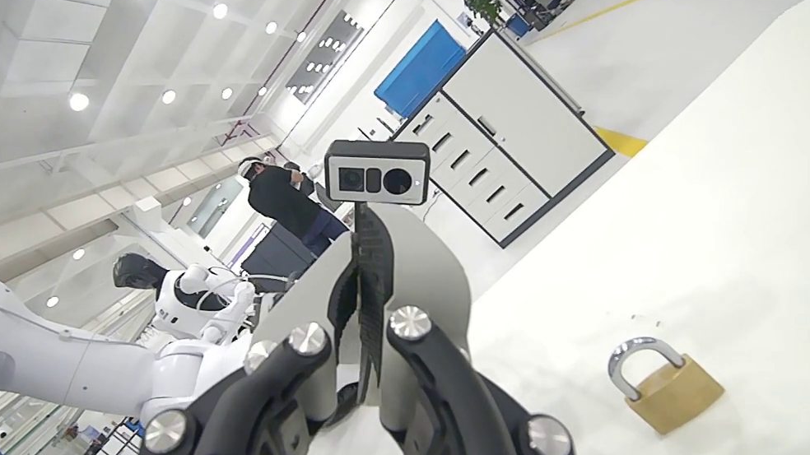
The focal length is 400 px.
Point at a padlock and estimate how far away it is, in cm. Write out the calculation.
Location: (675, 394)
Edges: (620, 346), (697, 415)
Size in the image = sqrt((697 - 620)**2 + (415 - 346)**2) = 103 px
Real size ~ 5.9 cm
Depth = focal length * real size / size in the image = 400 * 5.9 / 103 = 22.9 cm
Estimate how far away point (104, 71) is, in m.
3.793
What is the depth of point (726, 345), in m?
0.231
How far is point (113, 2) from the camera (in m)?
3.348
